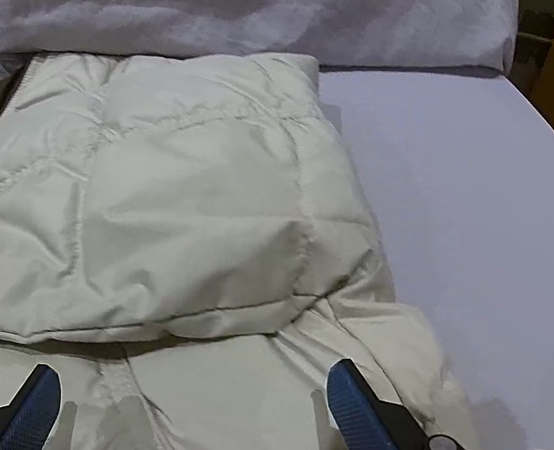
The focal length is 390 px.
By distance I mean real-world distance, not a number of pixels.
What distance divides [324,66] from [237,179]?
213 millimetres

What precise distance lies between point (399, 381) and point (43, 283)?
0.459ft

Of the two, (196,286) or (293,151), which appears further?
(293,151)

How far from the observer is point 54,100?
0.222 metres

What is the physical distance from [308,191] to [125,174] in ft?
0.241

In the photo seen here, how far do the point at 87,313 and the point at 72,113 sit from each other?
5.39 inches

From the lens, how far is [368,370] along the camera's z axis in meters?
0.138

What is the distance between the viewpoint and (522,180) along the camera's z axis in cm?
26.9

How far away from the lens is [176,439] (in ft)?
0.380

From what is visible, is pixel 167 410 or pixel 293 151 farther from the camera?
pixel 293 151

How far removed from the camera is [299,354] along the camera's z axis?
0.142 m

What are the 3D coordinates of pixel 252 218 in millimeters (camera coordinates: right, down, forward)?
(-9, -2, 140)

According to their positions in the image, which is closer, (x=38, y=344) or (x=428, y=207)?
(x=38, y=344)

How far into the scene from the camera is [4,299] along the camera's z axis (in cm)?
12.3

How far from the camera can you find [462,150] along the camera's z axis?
0.913 ft

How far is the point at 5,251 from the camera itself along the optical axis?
0.140 meters

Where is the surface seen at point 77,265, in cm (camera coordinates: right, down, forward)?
(-7.2, 1.4, 13.0)
